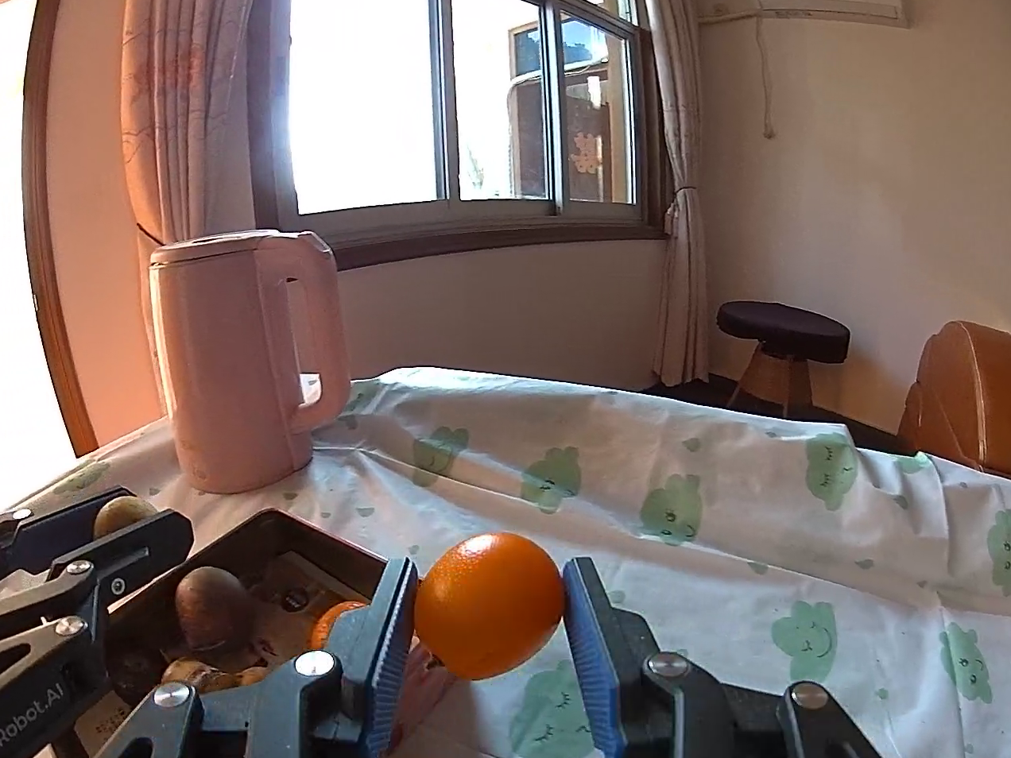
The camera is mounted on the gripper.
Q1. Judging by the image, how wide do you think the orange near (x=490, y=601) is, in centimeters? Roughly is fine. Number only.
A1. 4

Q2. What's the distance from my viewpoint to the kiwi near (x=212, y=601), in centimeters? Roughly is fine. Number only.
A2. 22

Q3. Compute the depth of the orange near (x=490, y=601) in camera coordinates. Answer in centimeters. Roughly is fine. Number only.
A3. 10

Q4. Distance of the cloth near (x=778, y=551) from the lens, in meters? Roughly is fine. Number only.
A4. 0.28

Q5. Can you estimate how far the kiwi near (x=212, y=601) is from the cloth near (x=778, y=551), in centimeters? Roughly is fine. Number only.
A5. 34

